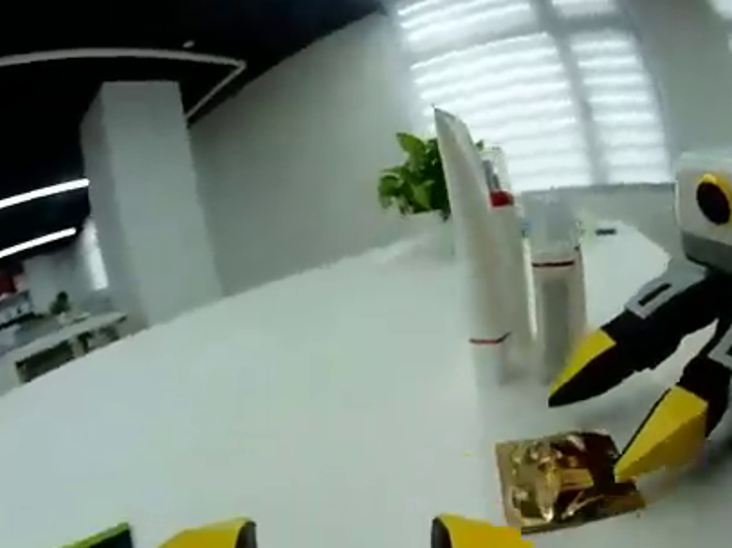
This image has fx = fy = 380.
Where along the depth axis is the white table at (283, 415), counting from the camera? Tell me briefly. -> Looks like 263 mm.
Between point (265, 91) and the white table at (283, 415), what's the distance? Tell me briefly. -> The distance is about 3493 mm.
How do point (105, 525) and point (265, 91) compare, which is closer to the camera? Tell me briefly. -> Point (105, 525).
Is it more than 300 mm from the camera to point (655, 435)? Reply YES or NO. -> NO
